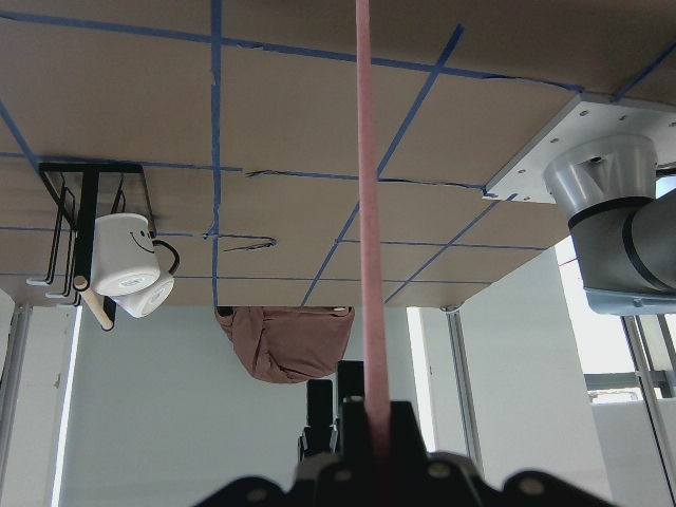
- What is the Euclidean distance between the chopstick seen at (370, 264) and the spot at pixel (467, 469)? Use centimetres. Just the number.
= 9
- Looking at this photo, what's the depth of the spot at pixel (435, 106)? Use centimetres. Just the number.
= 60
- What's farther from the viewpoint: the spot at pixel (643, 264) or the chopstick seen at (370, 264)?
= spot at pixel (643, 264)
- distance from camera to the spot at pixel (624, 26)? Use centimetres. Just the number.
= 50
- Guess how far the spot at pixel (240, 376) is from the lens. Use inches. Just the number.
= 91
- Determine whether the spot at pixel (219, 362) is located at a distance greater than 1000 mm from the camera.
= yes
